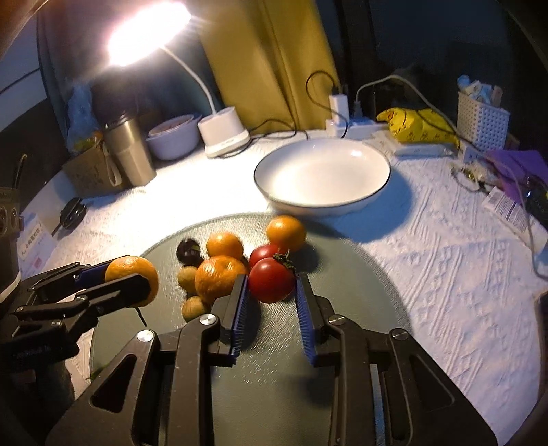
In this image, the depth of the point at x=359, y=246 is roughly 19 cm.
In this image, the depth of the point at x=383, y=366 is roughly 6 cm.
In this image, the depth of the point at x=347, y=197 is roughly 24 cm.
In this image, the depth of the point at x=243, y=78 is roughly 37 cm.
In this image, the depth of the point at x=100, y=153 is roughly 32 cm.
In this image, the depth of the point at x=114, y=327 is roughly 16 cm.
